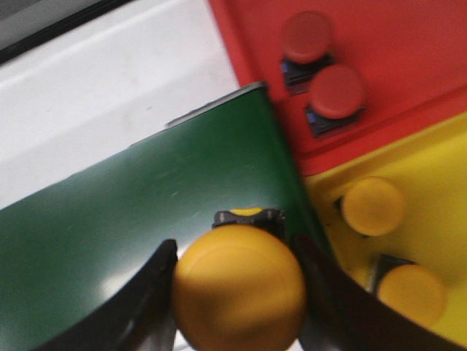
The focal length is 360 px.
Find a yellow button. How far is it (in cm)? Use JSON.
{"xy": [238, 299], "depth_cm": 8.8}
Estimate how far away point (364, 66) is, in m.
0.31
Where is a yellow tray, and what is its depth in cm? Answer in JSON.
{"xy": [425, 164], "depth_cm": 28.8}
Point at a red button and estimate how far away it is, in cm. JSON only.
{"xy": [336, 91], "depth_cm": 23.5}
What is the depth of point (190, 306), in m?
0.09
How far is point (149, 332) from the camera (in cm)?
7.5
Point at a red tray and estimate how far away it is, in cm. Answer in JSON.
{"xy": [406, 45], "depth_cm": 30.7}
